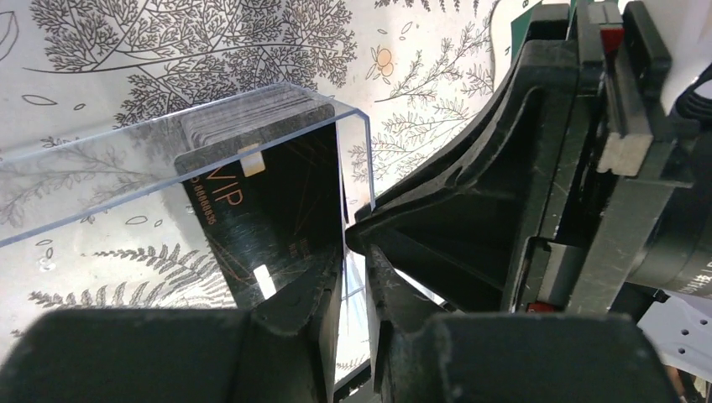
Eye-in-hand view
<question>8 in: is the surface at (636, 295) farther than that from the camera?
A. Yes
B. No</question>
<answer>A</answer>
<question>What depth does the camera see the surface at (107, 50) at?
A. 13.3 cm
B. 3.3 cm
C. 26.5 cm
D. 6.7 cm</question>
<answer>A</answer>
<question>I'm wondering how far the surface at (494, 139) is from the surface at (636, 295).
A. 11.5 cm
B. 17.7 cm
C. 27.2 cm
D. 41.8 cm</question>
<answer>D</answer>
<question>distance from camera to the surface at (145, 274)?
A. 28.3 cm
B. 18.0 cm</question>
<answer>B</answer>
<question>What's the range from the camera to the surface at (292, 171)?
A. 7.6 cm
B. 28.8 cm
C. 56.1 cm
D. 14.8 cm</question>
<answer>D</answer>
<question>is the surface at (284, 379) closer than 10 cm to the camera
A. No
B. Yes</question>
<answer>B</answer>
